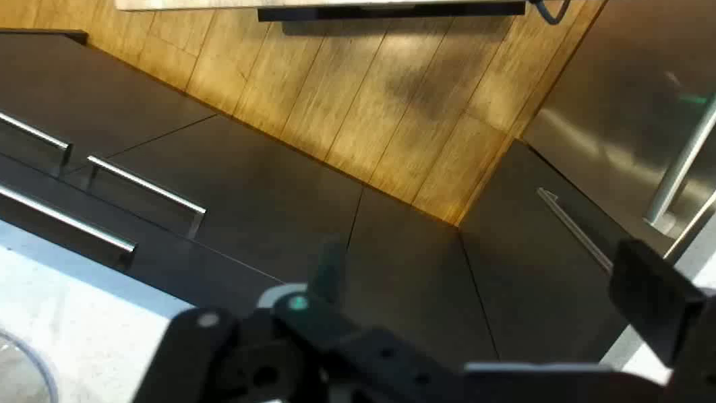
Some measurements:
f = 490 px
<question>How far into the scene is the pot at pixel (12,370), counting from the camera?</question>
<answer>About 539 millimetres from the camera.</answer>
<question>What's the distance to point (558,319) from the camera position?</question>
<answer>That's 643 millimetres.</answer>
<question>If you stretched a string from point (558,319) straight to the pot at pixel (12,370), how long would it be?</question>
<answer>They're about 637 millimetres apart.</answer>
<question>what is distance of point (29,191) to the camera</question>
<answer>It's roughly 648 millimetres from the lens.</answer>
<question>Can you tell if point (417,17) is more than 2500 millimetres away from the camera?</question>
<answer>No.</answer>
